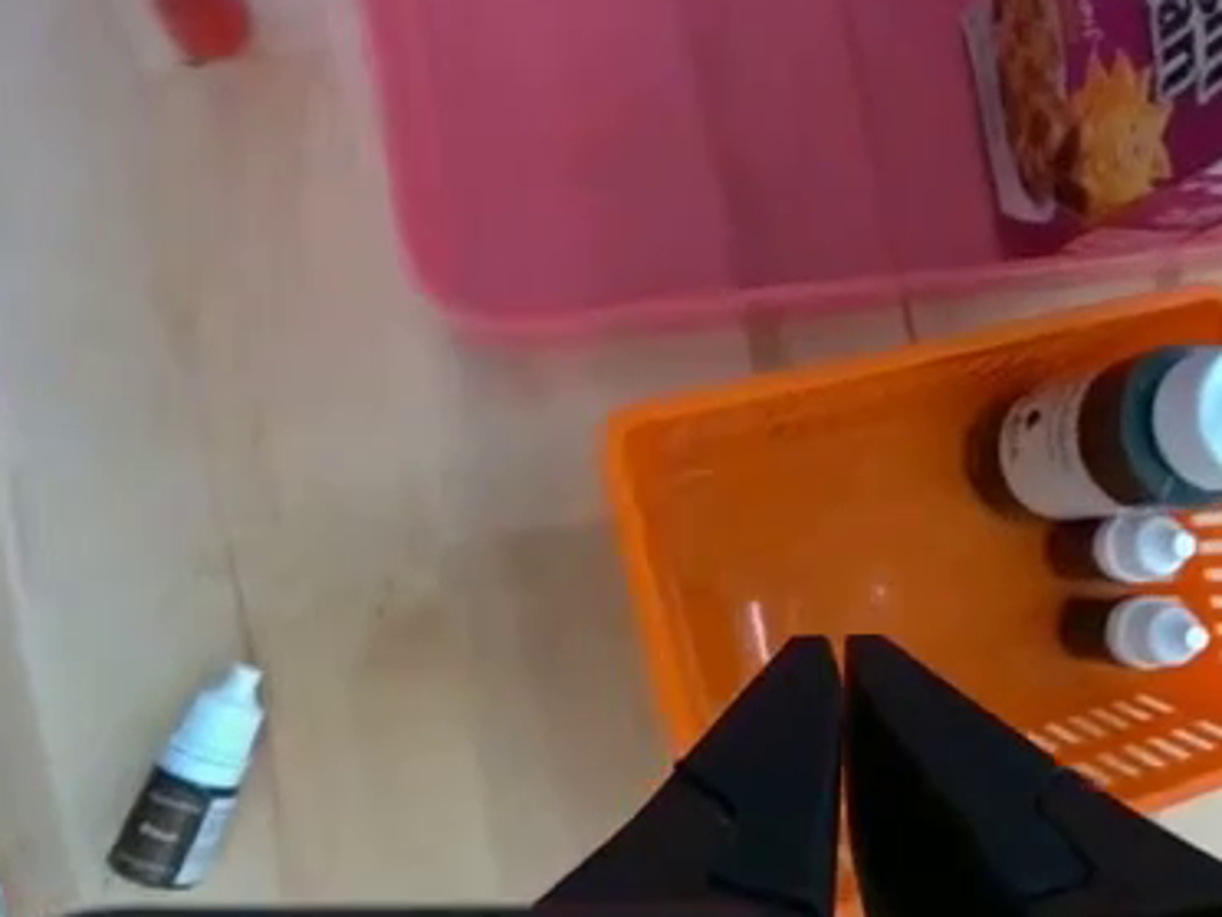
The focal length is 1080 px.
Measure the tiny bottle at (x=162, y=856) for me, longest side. Looks like 1.9 inches.
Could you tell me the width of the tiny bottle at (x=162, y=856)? About 0.6 inches across.
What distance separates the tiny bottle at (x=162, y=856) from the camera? Somewhere near 8.8 inches.
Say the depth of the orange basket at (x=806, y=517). Roughly 11.0 inches.
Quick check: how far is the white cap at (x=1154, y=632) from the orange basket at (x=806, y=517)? roughly 3.5 inches
